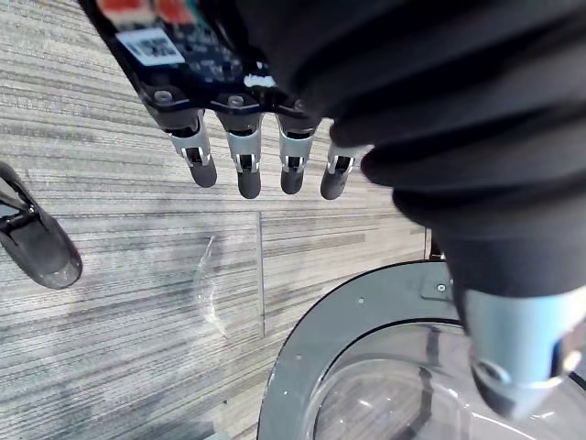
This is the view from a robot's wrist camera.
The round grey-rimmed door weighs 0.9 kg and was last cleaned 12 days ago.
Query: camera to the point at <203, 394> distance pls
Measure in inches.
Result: 20.7 inches
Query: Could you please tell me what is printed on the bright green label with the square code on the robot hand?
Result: The label on the robot hand is actually white rather than green, and it has a black square code printed on it.
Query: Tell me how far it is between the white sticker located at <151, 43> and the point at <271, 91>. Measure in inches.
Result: 1.4 inches
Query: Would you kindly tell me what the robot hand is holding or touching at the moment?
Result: The robot hand does not appear to be holding or touching anything.
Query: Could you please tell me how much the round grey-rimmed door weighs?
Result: It weighs 0.9 kg.
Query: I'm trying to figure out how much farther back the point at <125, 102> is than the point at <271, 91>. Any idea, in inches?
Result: 13.1 inches
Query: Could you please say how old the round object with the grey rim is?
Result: Sorry, the photo can't show its age.
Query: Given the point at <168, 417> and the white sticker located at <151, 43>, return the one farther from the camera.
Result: The point at <168, 417>
